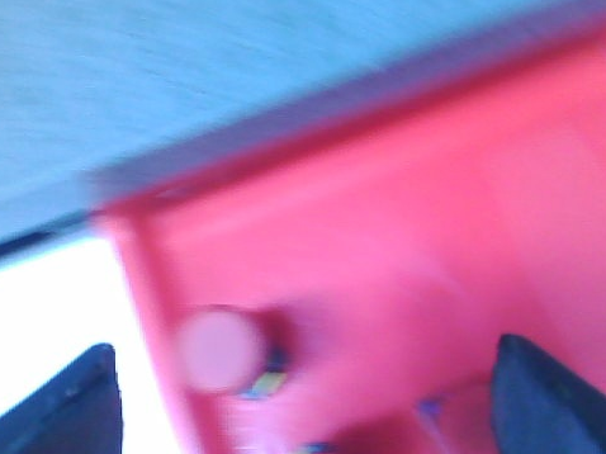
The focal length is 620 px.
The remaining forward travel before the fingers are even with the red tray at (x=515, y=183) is 233 millimeters.
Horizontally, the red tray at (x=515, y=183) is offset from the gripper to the right.
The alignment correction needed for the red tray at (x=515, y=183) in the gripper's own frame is 112 millimeters to the right and 33 millimeters down.
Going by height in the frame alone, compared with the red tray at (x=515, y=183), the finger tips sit lower.
